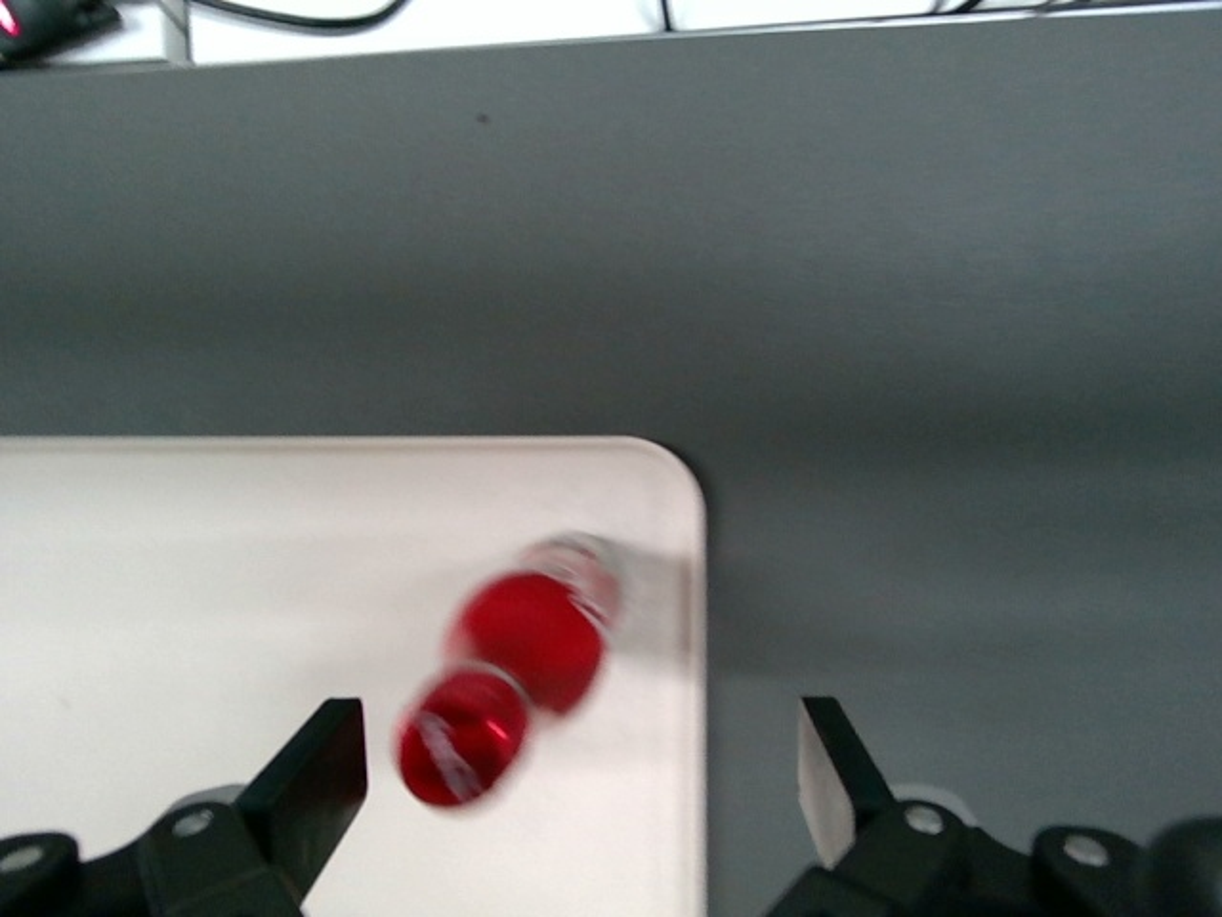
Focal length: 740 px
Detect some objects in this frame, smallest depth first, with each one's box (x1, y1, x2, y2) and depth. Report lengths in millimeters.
red plastic bottle: [397, 535, 621, 806]; 232 mm
white tray: [0, 439, 705, 917]; 349 mm

